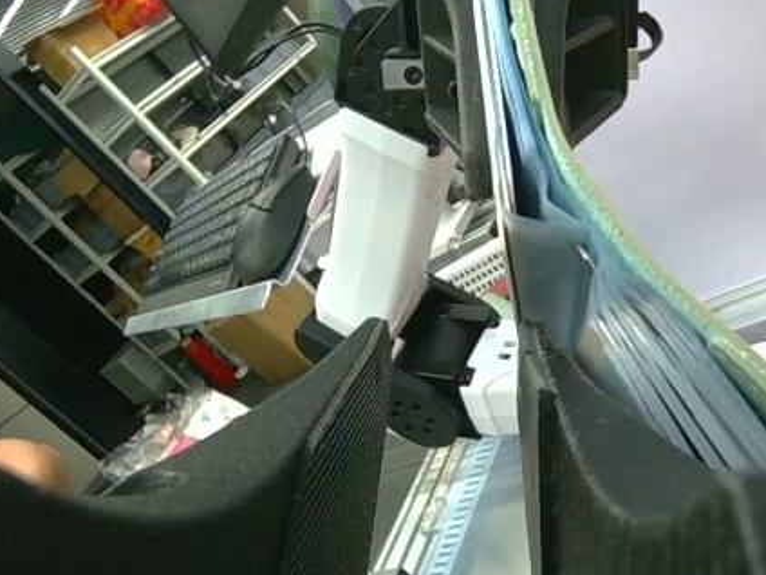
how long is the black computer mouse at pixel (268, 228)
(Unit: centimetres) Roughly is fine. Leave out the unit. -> 9
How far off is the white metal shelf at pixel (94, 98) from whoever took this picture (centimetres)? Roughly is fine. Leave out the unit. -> 405
